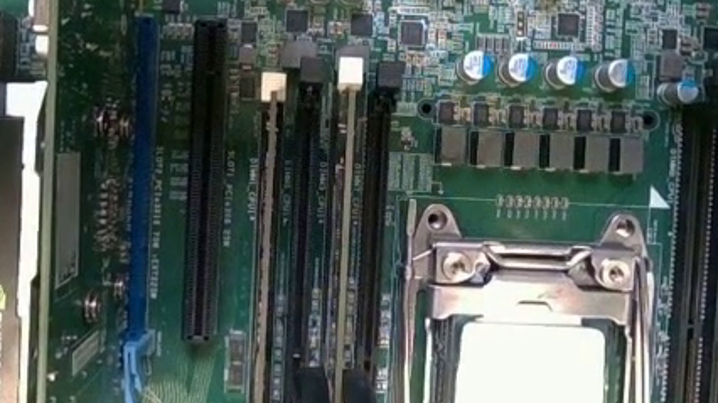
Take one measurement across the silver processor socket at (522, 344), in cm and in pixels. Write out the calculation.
Actual size ≈ 7.5 cm
Edges: (399, 339), (653, 350)
Size in pixels = √((653 - 399)² + (350 - 339)²) = 254 px
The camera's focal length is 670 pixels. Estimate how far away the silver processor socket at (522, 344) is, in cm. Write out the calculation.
Depth = focal length · actual size / size in pixels = 670 · 7.5 / 254 = 19.8 cm
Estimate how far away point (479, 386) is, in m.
0.19
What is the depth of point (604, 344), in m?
0.19
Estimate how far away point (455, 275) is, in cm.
18.9
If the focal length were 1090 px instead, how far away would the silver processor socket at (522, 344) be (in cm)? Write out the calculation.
Depth = focal length · actual size / size in pixels = 1090 · 7.5 / 254 = 32.2 cm
